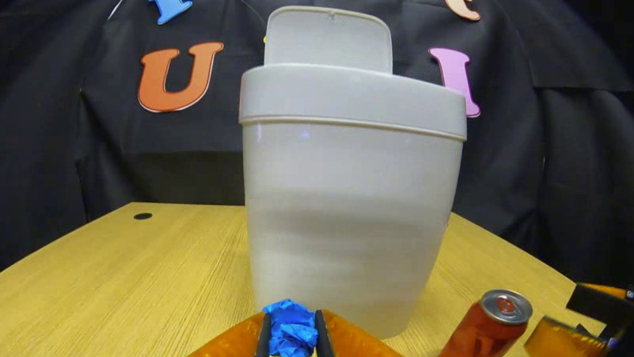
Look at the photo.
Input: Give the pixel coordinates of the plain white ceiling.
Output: I can't answer that: there isn't a plain white ceiling in the photo.
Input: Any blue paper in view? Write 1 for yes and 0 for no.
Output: 1
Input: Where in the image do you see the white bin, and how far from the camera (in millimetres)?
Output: <348, 198>, 164 mm
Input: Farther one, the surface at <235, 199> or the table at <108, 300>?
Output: The surface at <235, 199>
